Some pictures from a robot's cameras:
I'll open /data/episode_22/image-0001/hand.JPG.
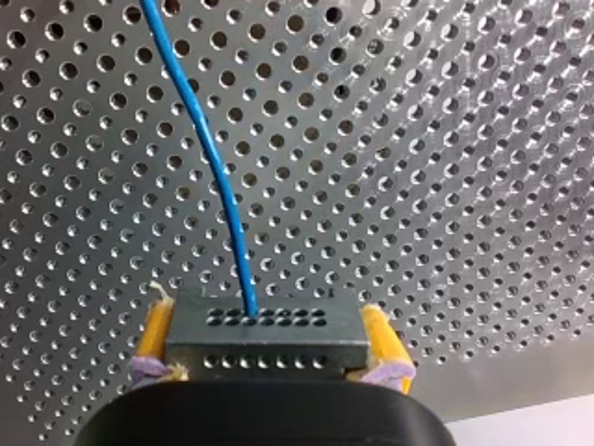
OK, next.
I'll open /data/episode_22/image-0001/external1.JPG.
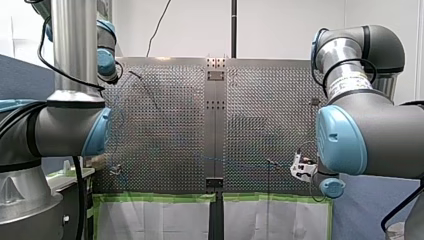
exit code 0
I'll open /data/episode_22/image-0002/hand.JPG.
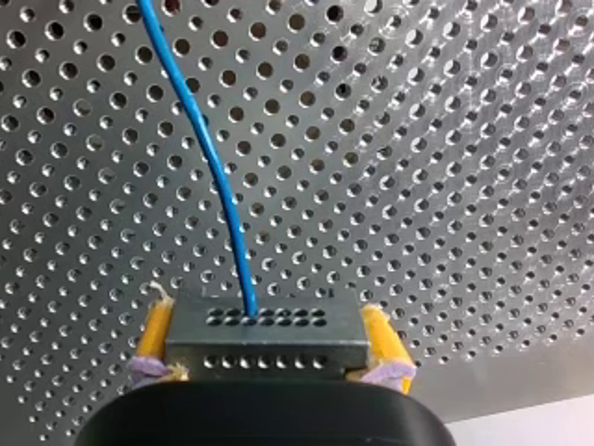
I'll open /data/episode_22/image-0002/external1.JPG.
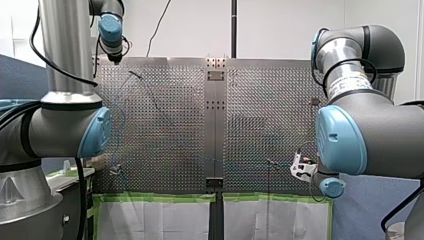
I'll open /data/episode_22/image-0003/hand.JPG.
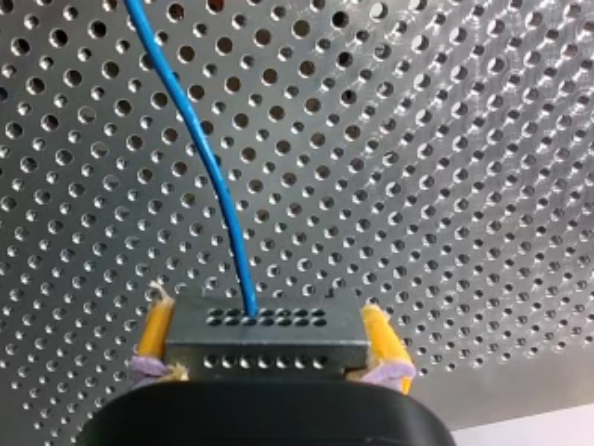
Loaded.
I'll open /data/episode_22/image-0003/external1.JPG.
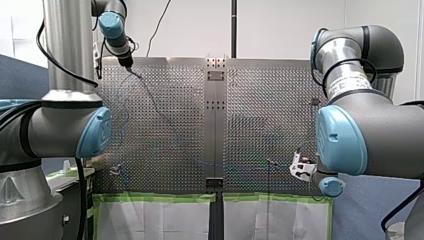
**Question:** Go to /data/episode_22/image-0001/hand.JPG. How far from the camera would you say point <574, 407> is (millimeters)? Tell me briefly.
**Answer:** Approximately 455mm.

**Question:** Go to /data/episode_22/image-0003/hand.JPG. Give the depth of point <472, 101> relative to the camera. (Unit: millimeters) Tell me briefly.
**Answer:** That's 313mm.

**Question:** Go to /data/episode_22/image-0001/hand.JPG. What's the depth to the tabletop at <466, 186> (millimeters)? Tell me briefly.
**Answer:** 345mm or so.

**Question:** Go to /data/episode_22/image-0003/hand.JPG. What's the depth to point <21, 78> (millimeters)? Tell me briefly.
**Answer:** It's roughly 276mm from the lens.

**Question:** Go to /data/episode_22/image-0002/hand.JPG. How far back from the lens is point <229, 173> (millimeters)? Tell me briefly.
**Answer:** 320mm or so.

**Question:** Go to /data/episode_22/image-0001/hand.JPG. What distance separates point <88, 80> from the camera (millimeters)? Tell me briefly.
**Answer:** About 285mm from the camera.

